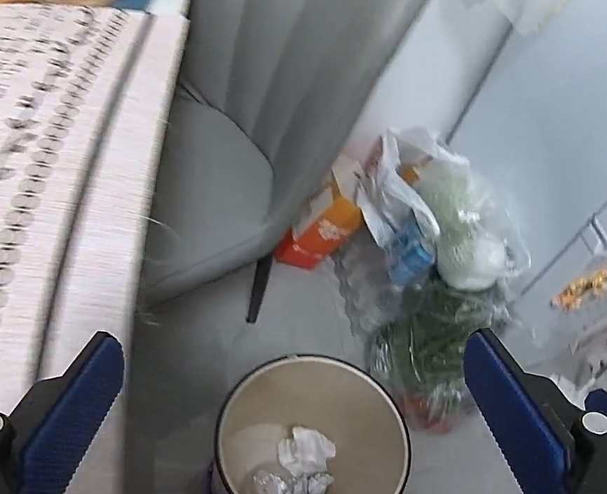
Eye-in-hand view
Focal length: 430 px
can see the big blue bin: N
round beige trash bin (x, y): x=380, y=408
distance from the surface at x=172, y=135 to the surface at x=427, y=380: 72 centimetres
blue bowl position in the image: Can't see any blue bowl
